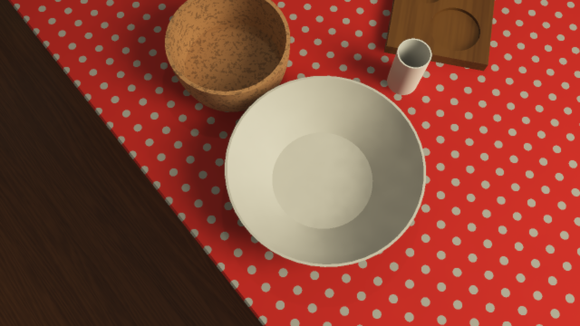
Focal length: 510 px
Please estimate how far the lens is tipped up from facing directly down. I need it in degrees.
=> 19°.
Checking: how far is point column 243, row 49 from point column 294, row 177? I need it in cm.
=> 14.6 centimetres.
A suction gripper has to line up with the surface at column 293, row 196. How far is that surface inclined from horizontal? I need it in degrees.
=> 0°.
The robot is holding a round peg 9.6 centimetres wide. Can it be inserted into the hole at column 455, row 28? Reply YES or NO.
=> NO.
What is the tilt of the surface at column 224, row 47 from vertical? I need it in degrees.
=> 90°.
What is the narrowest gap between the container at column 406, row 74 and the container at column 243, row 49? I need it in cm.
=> 9.6 centimetres.
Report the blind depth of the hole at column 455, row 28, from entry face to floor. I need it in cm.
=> 0.4 centimetres.
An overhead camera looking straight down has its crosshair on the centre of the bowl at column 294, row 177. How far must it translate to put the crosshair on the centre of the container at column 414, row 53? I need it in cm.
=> 13.1 centimetres.
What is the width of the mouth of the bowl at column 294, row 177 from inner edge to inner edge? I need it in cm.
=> 16.5 centimetres.
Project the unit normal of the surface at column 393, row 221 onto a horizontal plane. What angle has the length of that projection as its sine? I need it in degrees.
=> 49°.
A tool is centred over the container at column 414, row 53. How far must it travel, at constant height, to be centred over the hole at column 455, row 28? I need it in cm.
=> 7.5 centimetres.
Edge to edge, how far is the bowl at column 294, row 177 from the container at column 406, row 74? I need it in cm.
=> 3.1 centimetres.
